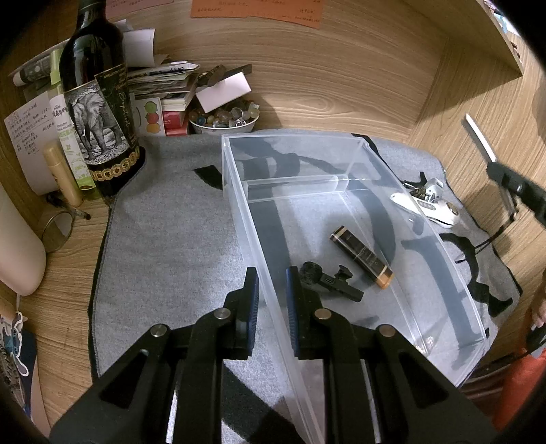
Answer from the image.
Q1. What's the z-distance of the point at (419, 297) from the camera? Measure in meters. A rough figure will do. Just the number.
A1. 0.17

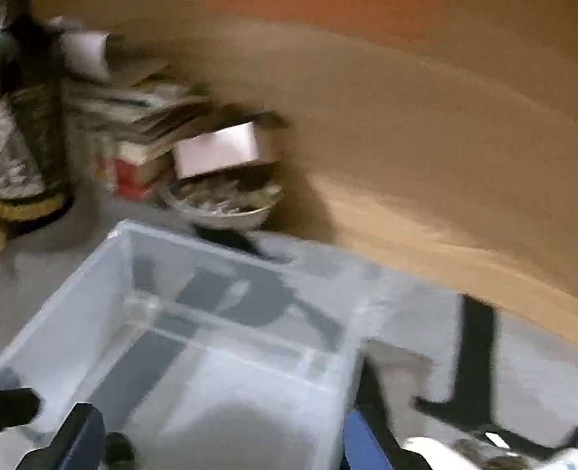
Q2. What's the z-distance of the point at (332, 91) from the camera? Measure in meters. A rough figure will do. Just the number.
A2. 0.37

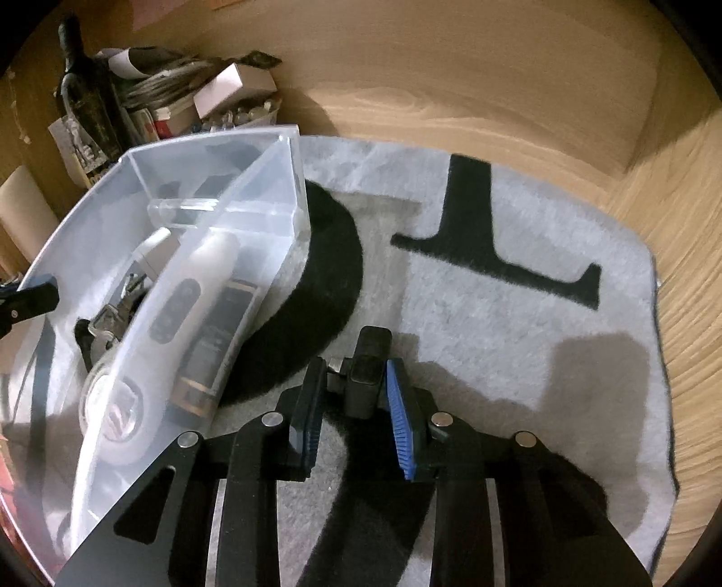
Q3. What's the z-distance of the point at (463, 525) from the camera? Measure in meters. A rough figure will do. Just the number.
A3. 0.04

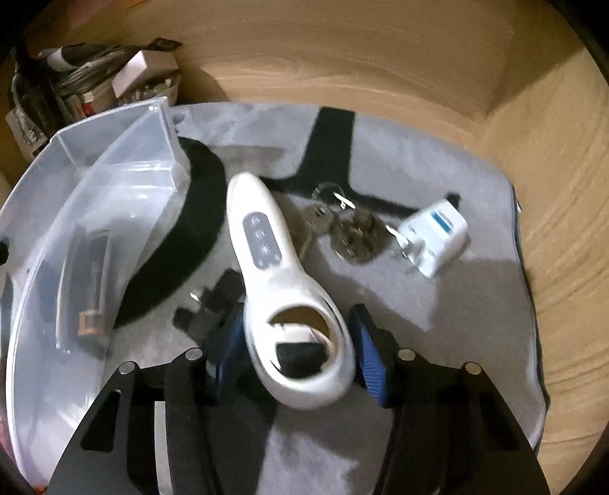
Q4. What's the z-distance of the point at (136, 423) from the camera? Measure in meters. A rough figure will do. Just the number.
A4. 0.04

